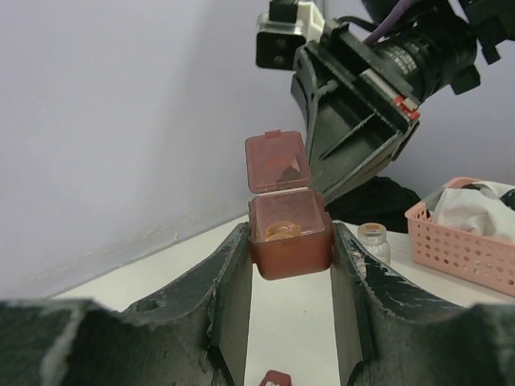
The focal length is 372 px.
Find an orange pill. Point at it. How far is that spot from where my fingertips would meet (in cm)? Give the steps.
Where the fingertips would meet: at (292, 231), depth ≈ 14.9 cm
Orange pill: at (285, 229), depth ≈ 12.8 cm
Forward = object depth - fingertip depth = 12.8 - 14.9 = -2.1 cm
Right of the fingertips ≈ -0.2 cm
Down from the fingertips ≈ -0.3 cm
Distance = sqrt(forward^2 + right^2 + down^2) = sqrt((-2.1)^2 + (-0.2)^2 + (-0.3)^2) = 2.1 cm
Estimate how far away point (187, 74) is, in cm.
72.0
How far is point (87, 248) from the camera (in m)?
0.661
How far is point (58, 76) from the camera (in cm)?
57.5
